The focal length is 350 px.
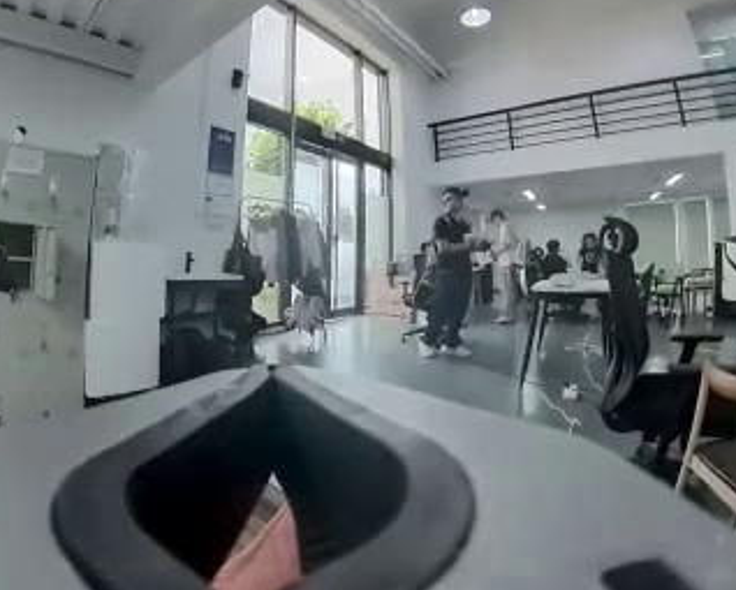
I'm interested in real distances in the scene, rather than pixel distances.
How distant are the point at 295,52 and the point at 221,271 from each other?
10.804 ft

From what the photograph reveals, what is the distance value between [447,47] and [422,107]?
4.961 feet

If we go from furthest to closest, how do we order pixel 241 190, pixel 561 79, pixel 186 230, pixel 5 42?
pixel 561 79
pixel 241 190
pixel 186 230
pixel 5 42

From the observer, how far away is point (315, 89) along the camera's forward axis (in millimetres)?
4474

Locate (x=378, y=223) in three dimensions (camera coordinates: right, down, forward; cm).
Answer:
(20.3, -121.9, 603.6)

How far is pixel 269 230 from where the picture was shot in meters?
3.41

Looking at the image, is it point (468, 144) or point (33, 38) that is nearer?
point (33, 38)

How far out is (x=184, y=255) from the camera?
2.81 metres

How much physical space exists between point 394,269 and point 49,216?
179.91 inches

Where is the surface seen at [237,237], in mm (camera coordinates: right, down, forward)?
(-1271, -537, 3230)

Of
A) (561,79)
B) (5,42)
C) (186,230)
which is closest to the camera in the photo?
(5,42)

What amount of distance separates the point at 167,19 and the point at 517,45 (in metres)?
6.51

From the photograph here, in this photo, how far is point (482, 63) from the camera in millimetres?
6033

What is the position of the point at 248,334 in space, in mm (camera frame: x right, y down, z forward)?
(-1152, 424, 3386)

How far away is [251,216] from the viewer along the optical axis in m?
3.44

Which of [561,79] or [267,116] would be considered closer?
[267,116]

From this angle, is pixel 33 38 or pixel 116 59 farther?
pixel 116 59

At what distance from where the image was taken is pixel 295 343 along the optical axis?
3.87 meters

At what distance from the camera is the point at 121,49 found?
1842 mm

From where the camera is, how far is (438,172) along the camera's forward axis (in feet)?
23.04

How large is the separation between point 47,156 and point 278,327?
3257 mm

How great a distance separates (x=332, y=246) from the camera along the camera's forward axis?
5059mm

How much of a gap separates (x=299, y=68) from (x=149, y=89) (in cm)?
261.9
